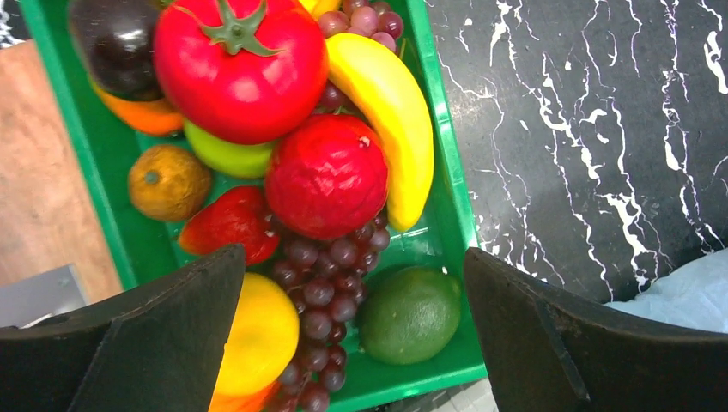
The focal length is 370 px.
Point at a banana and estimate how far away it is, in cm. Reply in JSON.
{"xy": [370, 73], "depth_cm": 21.0}
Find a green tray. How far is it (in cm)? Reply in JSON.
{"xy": [148, 255], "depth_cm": 26.9}
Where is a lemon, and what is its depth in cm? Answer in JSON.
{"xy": [261, 343], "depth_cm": 21.8}
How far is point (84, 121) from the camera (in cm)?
23.9
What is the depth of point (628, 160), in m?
0.315
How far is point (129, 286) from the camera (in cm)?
24.9
